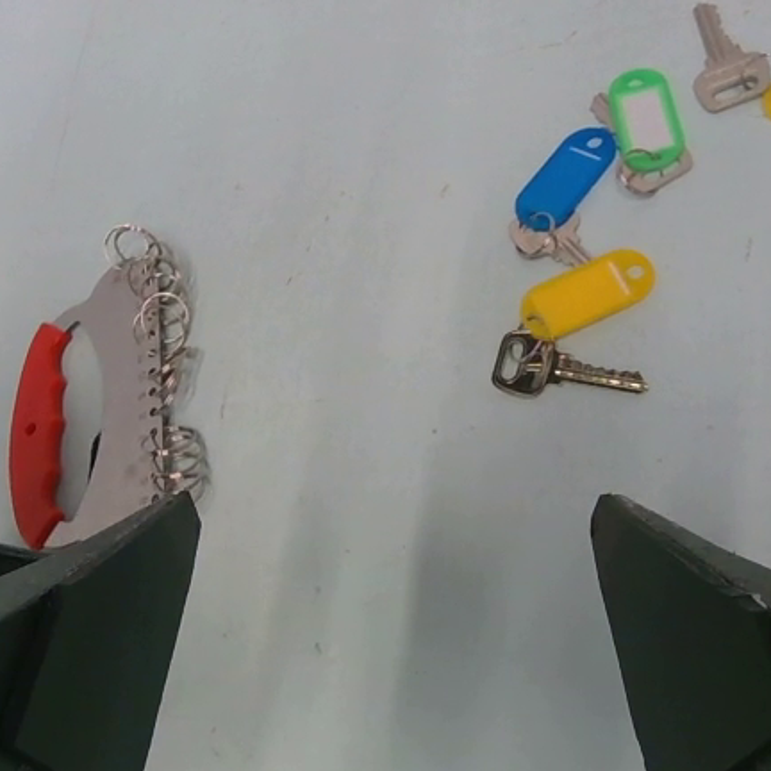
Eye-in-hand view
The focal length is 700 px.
Q: Estimate the real-world distance between the blue-headed key at column 579, row 161 and the yellow-headed key at column 572, row 302.
A: Around 6.2 centimeters.
Q: How much does the yellow-headed key at column 572, row 302 measure along its longest side?
A: Around 4.9 centimeters.
Q: The blue-headed key at column 579, row 161 length?
A: Around 5.1 centimeters.
Q: For this image, determine the depth of the yellow-headed key at column 572, row 302.
A: Around 24.8 centimeters.
